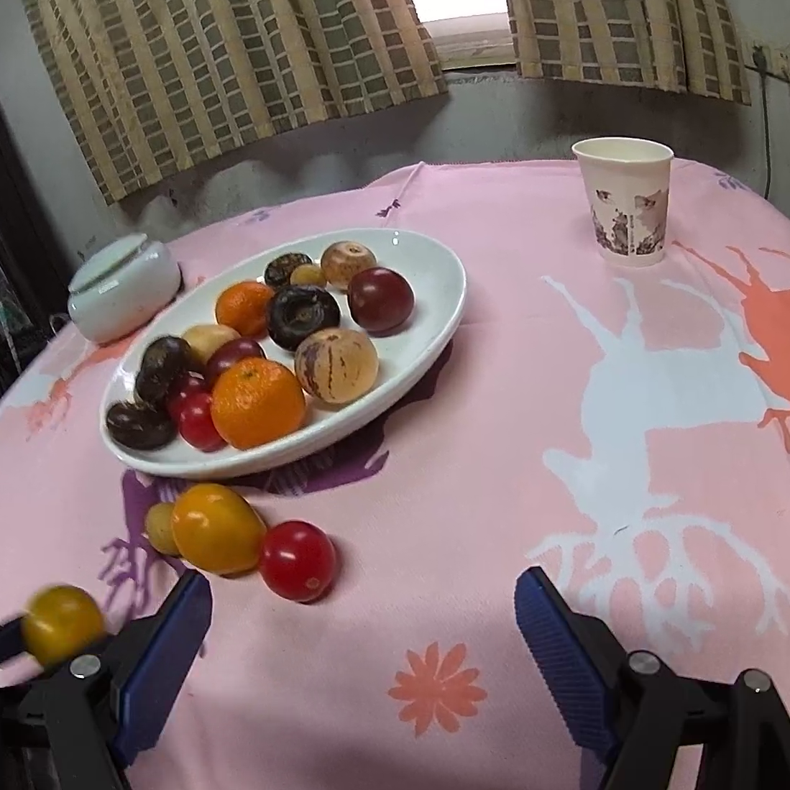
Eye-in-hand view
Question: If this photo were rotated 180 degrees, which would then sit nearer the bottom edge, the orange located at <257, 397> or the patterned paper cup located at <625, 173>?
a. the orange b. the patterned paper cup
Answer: b

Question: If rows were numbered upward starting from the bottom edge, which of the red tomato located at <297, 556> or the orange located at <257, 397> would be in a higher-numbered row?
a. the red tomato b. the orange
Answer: b

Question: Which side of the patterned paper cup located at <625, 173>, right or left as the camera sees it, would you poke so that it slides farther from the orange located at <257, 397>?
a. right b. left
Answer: b

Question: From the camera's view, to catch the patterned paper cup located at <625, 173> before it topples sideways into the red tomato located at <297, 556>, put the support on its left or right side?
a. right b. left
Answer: b

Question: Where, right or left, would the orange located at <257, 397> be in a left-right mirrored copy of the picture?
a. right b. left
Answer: a

